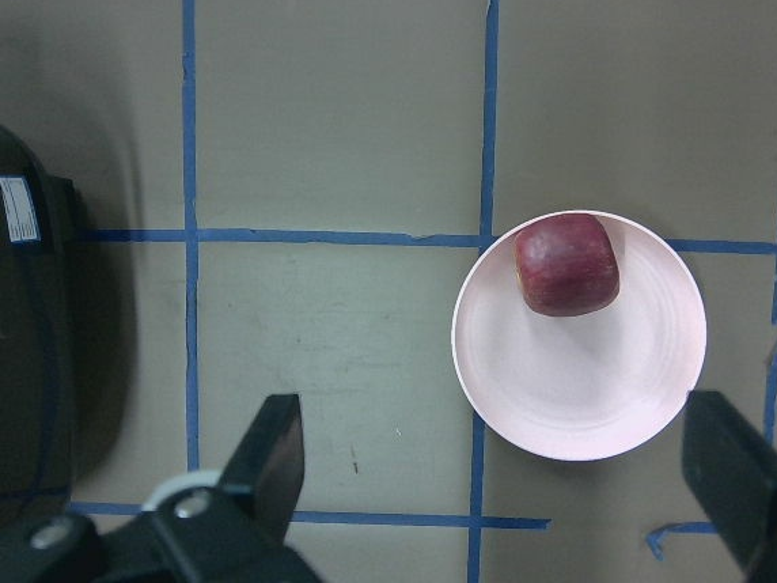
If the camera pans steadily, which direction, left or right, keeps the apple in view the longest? Right
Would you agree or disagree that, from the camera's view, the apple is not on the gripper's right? Disagree
